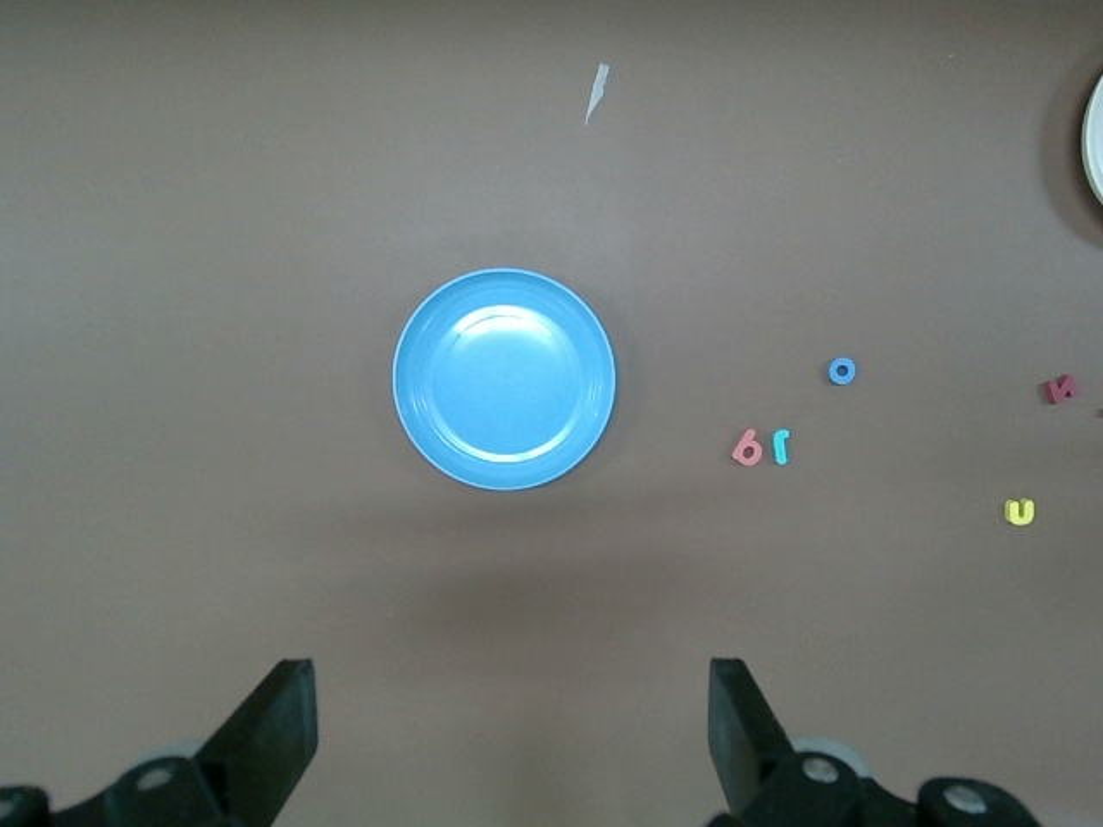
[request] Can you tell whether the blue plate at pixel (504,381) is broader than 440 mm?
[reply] No.
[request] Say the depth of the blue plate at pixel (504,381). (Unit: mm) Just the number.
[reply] 613
